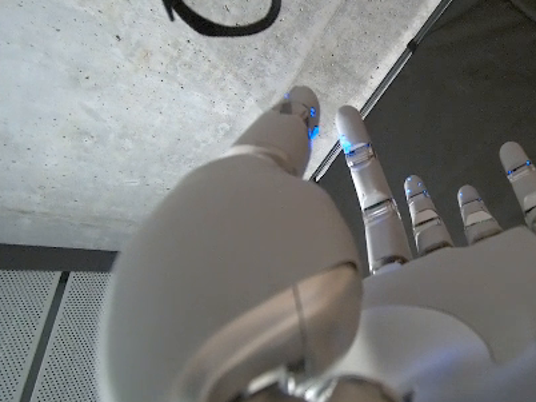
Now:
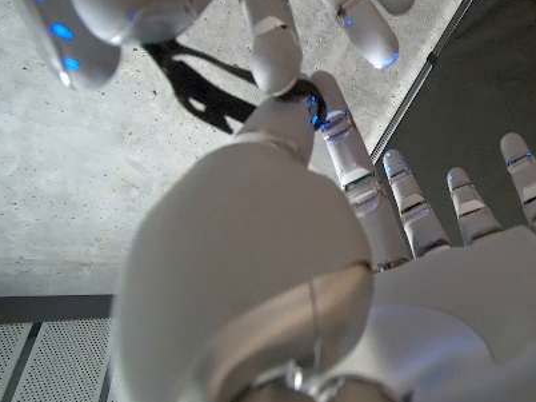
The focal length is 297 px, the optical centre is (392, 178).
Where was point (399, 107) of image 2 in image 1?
[376, 89]
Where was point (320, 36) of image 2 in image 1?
[302, 6]
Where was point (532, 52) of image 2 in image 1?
[504, 54]
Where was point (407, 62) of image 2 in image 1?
[388, 45]
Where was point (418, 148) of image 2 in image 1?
[393, 133]
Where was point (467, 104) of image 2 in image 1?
[440, 95]
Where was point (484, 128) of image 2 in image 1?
[454, 120]
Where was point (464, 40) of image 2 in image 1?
[444, 32]
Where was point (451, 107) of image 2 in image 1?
[425, 96]
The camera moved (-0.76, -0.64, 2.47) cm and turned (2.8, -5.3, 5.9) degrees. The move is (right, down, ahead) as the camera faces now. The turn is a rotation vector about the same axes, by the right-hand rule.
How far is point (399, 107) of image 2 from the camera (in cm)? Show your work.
In image 1: (376, 89)
Lens distortion: small, but non-square pixels can throw off triangulation
Depth by eye ~ 90.6 cm
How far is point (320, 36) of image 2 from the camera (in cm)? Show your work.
In image 1: (302, 6)
Lens distortion: small, but non-square pixels can throw off triangulation
Depth by eye ~ 72.3 cm
